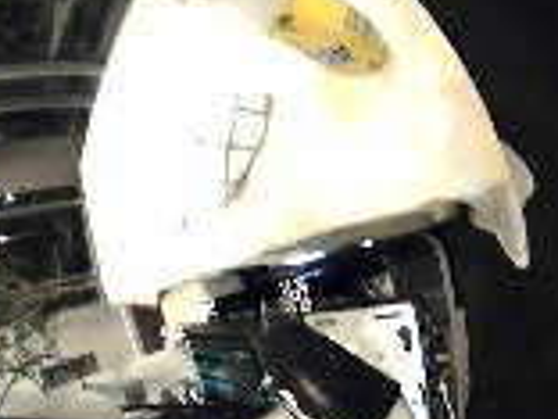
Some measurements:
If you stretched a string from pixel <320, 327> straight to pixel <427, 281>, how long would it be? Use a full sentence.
The distance of pixel <320, 327> from pixel <427, 281> is about 41.1 centimetres.
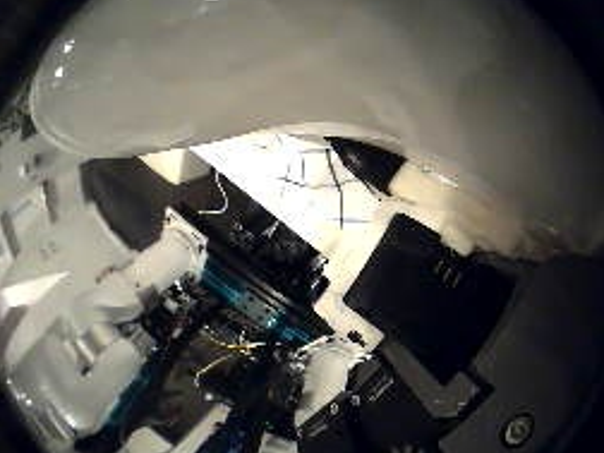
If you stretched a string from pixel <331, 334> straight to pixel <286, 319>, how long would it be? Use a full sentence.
The distance of pixel <331, 334> from pixel <286, 319> is about 11.2 centimetres.
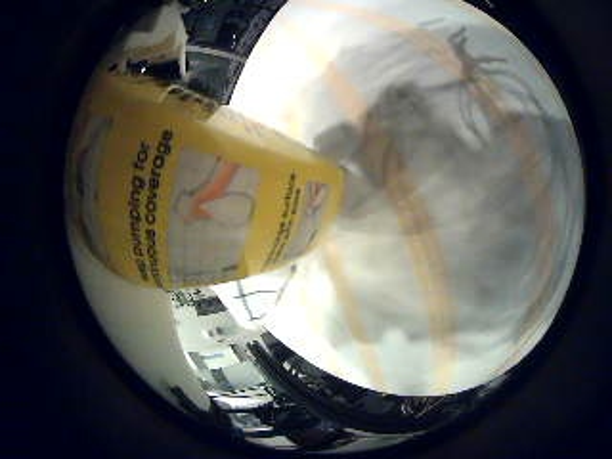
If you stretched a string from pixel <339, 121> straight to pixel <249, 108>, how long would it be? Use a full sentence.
The distance of pixel <339, 121> from pixel <249, 108> is about 25.1 centimetres.
